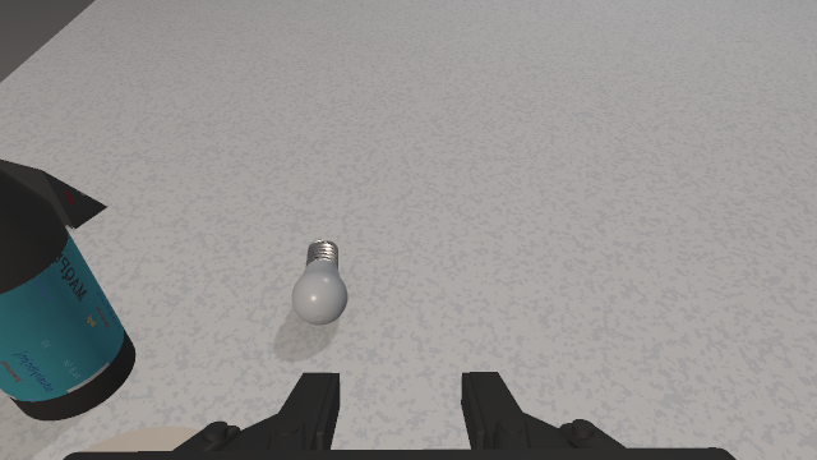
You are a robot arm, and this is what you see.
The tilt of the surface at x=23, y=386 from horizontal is 90°.
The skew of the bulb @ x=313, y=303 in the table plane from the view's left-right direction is 85°.
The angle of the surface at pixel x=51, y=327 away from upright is 0°.
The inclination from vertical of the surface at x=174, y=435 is 90°.
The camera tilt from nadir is 51°.
